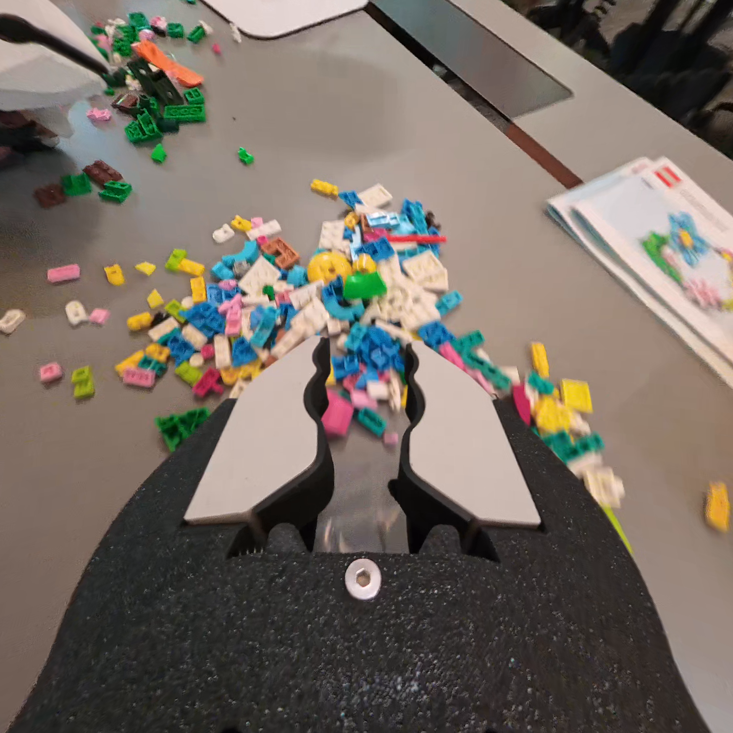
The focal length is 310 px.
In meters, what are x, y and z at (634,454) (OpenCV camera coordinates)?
(0.158, 0.052, 0.181)

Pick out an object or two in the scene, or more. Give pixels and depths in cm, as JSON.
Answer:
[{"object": "yellow dome", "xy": [327, 267], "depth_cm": 20.4}, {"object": "thin red bar", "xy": [416, 238], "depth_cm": 22.0}]

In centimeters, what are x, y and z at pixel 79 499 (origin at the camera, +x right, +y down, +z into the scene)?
(-14.4, 6.7, 15.5)

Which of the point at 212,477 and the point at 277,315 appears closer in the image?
the point at 212,477

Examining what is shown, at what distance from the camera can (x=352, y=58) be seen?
322 mm

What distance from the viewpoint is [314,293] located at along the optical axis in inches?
7.68

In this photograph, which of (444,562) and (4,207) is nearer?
(444,562)

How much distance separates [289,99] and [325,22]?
149 millimetres

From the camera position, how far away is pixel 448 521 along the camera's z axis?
0.07 m

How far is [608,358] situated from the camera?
0.670 ft

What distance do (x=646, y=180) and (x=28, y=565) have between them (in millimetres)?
481

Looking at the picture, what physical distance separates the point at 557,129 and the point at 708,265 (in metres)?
0.18

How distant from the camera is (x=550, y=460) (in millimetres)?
74

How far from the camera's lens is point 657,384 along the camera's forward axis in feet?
0.65

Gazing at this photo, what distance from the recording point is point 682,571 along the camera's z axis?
0.16 meters

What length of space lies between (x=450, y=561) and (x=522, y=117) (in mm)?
397

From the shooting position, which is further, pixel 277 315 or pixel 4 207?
pixel 4 207

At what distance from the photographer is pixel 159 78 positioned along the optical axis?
26.5 centimetres
